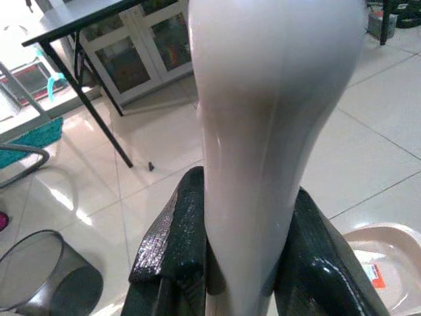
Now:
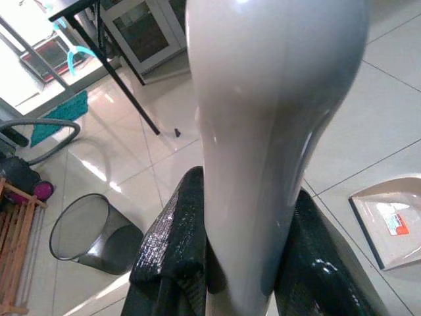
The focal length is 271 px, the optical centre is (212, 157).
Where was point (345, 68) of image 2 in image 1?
on the gripper
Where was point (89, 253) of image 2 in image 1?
[30, 302]
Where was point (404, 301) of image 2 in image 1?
out of view
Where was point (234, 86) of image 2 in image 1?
moved
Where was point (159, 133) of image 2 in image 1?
[132, 166]
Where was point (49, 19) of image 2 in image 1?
[23, 43]
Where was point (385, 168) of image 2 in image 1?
[360, 215]
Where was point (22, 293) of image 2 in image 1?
out of view
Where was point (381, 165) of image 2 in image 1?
[356, 211]
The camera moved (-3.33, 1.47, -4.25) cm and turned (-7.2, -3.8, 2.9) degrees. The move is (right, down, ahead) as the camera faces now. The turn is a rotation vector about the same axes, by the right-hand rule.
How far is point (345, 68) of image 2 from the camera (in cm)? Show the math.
In image 1: it moves with the camera, so can't triangulate
Depth ~ 5.2 cm
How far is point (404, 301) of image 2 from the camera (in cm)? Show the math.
In image 1: out of view, so can't triangulate
Depth ~ 67.9 cm
